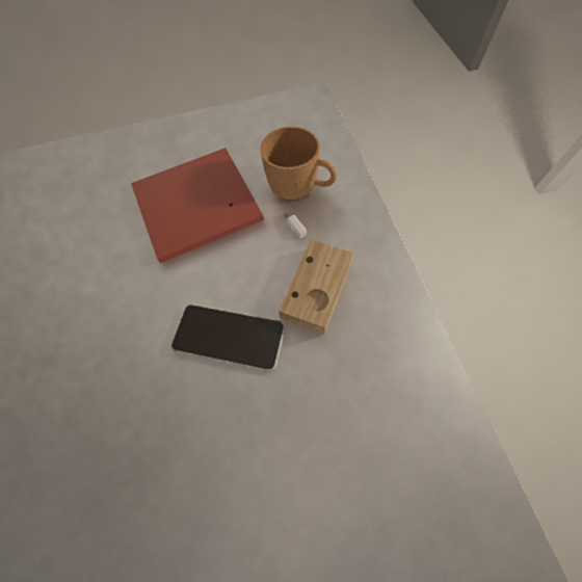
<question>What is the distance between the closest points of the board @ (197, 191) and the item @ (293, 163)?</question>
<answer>34 mm</answer>
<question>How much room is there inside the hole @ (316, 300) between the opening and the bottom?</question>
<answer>9 mm</answer>
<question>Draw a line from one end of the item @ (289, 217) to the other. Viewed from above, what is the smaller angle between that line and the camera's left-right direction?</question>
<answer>57 degrees</answer>
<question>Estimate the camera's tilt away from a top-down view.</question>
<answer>25 degrees</answer>
